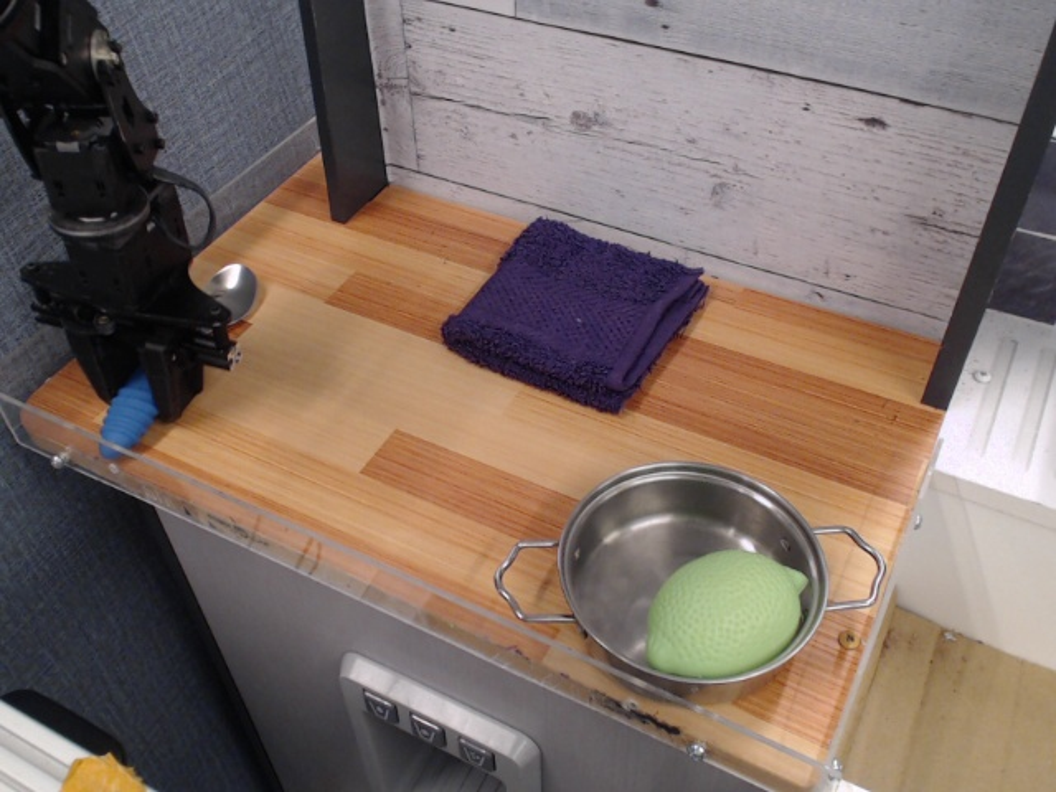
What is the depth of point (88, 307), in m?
0.457
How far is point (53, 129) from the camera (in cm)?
39.3
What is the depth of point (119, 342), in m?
0.464
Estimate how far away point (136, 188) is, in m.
0.424
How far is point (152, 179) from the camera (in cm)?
43.6
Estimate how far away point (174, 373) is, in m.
0.453
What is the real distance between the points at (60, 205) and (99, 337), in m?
0.078
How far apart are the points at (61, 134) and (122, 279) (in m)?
0.064
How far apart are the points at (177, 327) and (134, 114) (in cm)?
9.5
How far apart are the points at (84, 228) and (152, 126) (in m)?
0.053
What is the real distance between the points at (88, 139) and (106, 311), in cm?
8.1
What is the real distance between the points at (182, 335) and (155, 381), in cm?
2.7
